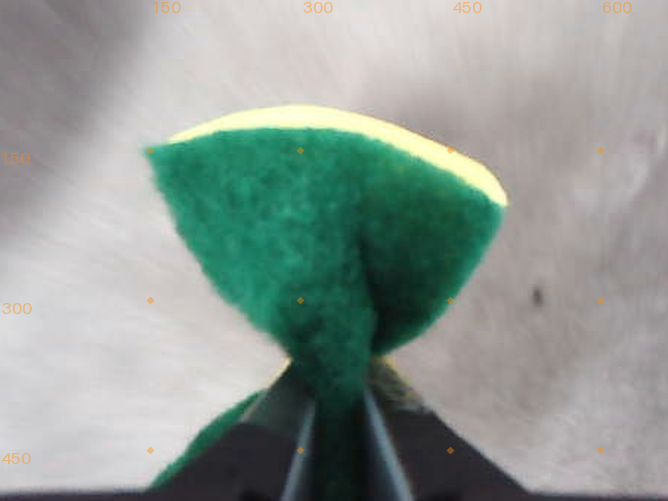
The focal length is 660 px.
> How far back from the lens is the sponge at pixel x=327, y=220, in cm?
10.8 cm
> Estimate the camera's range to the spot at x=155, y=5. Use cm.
20.2 cm
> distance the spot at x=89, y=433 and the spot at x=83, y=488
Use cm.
1.8 cm
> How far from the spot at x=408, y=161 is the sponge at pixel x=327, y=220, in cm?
1.8 cm
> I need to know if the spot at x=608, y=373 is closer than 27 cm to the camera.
yep
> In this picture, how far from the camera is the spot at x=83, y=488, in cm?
20.6 cm
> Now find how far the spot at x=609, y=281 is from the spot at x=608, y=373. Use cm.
2.6 cm
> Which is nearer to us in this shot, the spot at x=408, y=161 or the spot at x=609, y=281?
the spot at x=408, y=161
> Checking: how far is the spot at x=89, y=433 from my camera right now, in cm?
20.1 cm
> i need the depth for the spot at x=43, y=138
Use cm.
19.8 cm
